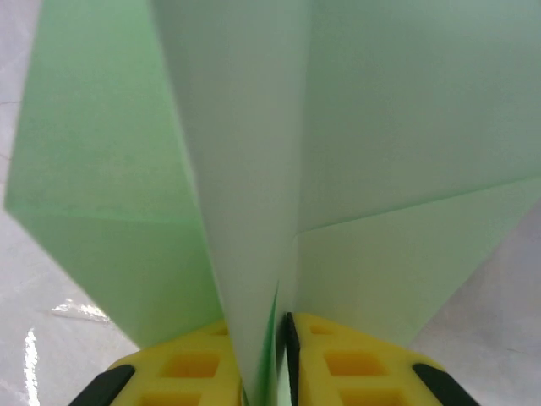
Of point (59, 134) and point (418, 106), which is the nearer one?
point (418, 106)

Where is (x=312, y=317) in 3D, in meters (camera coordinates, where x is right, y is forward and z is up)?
(0.012, 0.085, -0.029)

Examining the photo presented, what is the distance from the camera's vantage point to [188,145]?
0.08 m

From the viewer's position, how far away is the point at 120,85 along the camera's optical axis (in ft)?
0.28

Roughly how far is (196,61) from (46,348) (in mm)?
118

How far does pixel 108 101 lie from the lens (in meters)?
0.09

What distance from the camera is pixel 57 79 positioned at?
0.09m

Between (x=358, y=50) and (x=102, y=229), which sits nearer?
(x=358, y=50)

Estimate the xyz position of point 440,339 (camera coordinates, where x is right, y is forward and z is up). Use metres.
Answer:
(0.046, 0.087, -0.036)

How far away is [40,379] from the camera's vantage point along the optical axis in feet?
0.42

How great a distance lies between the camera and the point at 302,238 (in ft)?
0.28

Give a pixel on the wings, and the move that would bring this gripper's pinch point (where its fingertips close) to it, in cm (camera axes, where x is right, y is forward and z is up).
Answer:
(397, 127), offset (2.8, -1.9, 5.2)

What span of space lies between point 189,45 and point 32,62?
0.05 metres

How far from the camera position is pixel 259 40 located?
7.3 centimetres

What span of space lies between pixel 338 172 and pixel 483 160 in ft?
0.10

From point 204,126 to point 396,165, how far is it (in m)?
0.05

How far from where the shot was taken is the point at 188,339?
0.07 metres
